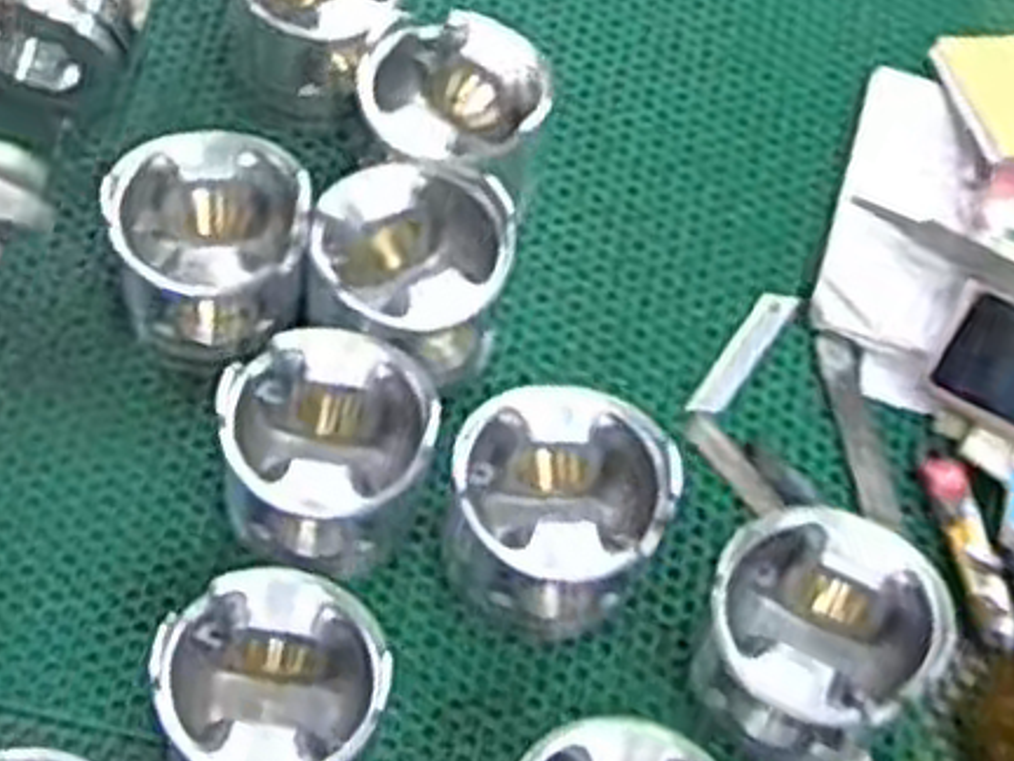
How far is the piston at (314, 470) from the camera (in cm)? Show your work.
Opposite edges: (337, 328), (338, 581)
Real span ~ 13.7 cm
Span in pixels = sqrt((338 - 337)**2 + (581 - 328)**2) = 253 px
Focal length ~ 1530 px
Distance from the camera = focal length * real span / span in pixels = 1530 * 13.7 / 253 = 82.8 cm
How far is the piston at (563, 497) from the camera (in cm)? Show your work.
Opposite edges: (563, 384), (563, 641)
Real span ~ 13.7 cm
Span in pixels = 641 - 384 = 257 px
Distance from the camera = focal length * real span / span in pixels = 1530 * 13.7 / 257 = 81.6 cm
